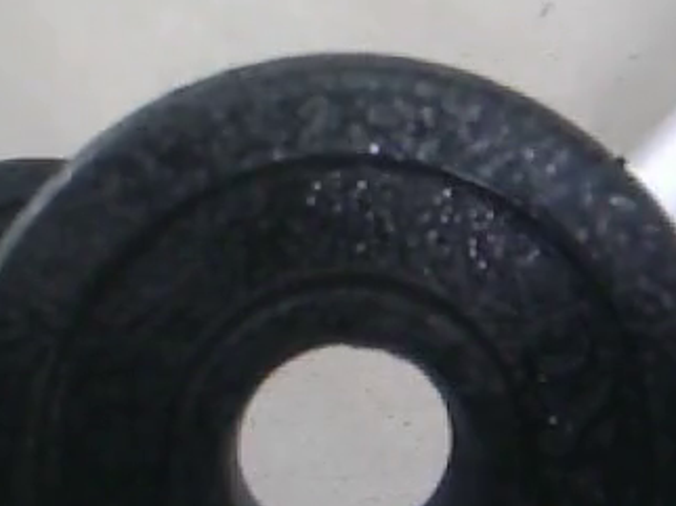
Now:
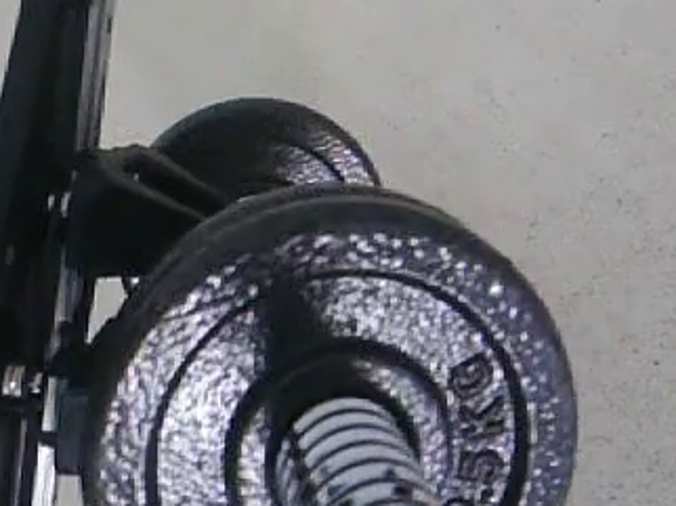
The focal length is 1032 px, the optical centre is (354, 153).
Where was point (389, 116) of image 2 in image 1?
hidden
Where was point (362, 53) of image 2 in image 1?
hidden
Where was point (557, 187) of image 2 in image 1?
hidden
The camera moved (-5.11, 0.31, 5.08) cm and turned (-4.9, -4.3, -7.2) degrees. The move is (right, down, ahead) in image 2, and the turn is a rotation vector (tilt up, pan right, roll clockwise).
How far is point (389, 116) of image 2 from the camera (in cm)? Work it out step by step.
In image 1: hidden, so can't triangulate
Depth: about 40.8 cm
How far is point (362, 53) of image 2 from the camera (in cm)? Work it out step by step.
In image 1: hidden, so can't triangulate
Depth: about 42.5 cm
